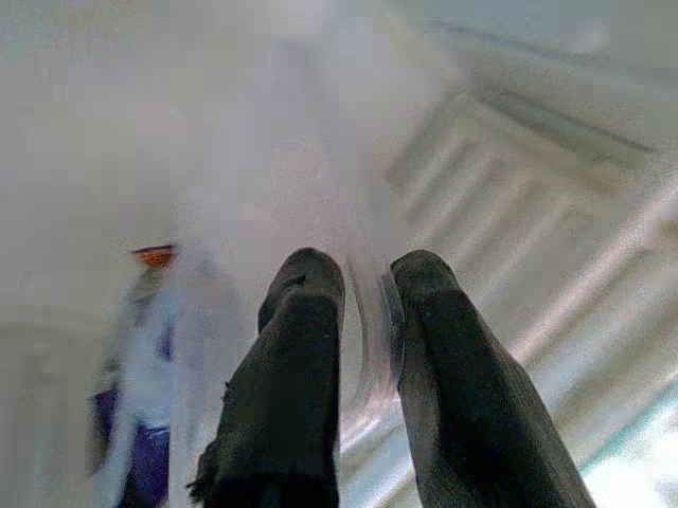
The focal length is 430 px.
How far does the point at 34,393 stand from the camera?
0.290 metres

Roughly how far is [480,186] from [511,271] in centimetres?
6.7

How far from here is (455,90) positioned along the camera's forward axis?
13.02 inches

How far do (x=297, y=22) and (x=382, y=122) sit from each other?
3.94 inches

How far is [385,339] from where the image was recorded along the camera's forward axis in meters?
0.087

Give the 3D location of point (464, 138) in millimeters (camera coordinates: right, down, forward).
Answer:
(94, -83, 322)

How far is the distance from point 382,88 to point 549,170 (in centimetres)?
13.1

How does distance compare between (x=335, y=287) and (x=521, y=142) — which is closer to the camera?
(x=335, y=287)

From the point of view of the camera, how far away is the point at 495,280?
27.6 cm

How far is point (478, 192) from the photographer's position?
0.991 ft

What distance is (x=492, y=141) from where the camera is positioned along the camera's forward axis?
306 millimetres

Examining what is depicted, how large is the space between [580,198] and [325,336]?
24.1cm

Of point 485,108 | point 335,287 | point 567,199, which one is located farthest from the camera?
point 485,108

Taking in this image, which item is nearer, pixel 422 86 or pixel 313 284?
pixel 313 284

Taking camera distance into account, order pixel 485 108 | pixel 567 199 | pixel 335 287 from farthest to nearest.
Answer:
1. pixel 485 108
2. pixel 567 199
3. pixel 335 287

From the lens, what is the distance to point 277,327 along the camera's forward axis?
0.067m

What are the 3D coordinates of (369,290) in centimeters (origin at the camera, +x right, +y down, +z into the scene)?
(0.6, 0.9, 9.0)

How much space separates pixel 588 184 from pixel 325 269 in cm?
22.6

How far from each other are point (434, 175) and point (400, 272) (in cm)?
25.4

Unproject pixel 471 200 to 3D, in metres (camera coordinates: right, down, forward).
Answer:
(0.094, -0.034, 0.303)

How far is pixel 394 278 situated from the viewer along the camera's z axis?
90mm

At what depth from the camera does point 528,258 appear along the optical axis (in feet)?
0.868

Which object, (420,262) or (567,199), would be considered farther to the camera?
(567,199)
